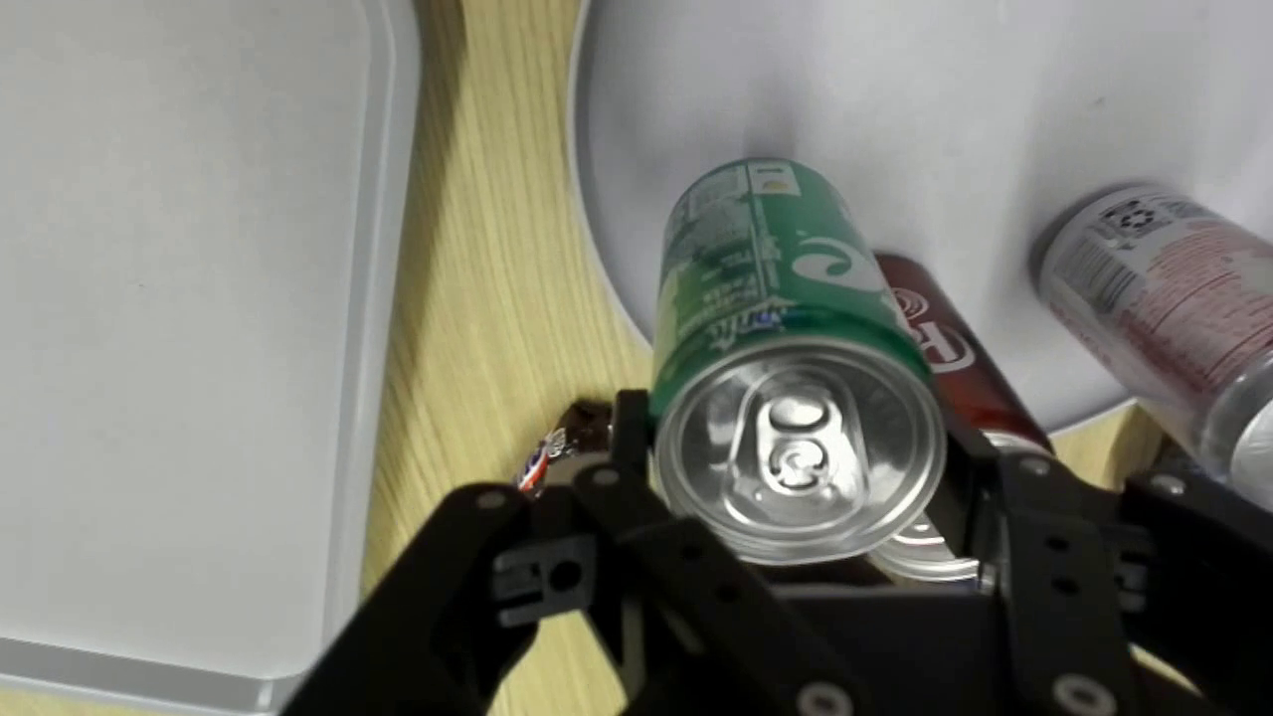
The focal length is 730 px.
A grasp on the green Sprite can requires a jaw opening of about 5.2 cm.
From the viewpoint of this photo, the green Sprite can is 15.8 cm away.
